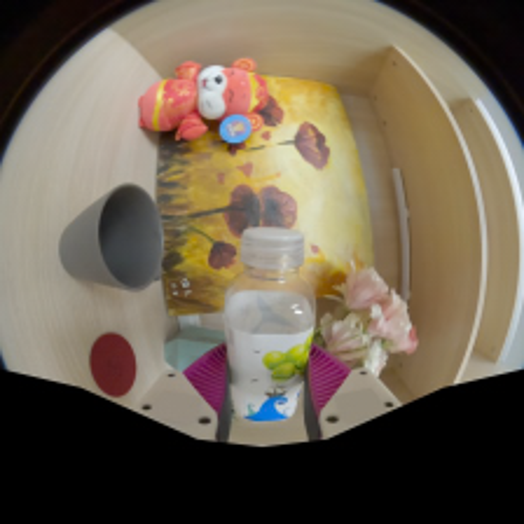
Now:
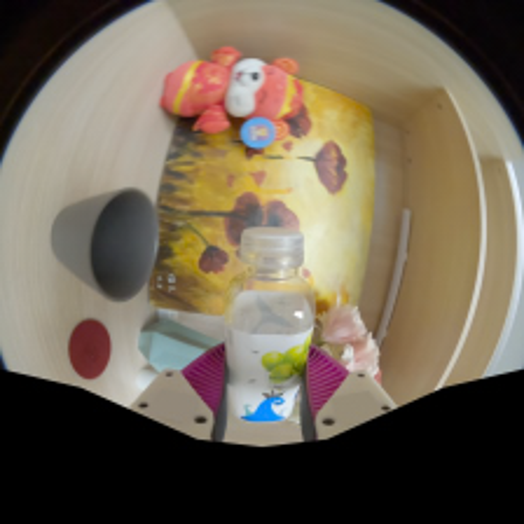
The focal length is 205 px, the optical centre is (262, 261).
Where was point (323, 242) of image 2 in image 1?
[324, 215]
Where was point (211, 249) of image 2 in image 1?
[218, 245]
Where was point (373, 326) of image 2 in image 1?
[394, 290]
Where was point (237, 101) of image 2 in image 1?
[209, 105]
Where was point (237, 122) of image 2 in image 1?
[214, 124]
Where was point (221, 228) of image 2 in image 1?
[222, 223]
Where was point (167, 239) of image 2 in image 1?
[173, 246]
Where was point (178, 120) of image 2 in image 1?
[160, 136]
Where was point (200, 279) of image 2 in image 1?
[213, 277]
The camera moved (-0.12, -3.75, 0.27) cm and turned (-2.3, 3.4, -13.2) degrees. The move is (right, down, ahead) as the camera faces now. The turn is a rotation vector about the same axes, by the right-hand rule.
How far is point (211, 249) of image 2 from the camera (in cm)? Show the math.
In image 1: (218, 245)
Lens distortion: small
With the camera's turn undone = (218, 245) rotated by (2.3, -3.4, 13.2) degrees = (211, 225)
Parallax in y = 225 − 249 = -24 px
Pixels from centre = 225 − 261 = -36 px
Depth = (focal length × move down − pixels from centre × move ahead) ÷ parallax = (205 × (-3.75) − (-36) × 0.27) ÷ (-24) = (-768.75 − (-9.72)) ÷ (-24) = -759.03 ÷ (-24) = 31.6 cm
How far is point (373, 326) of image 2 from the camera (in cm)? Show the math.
In image 1: (394, 290)
Lens distortion: too large to triangulate
Estimated depth ≈ 41.6 cm
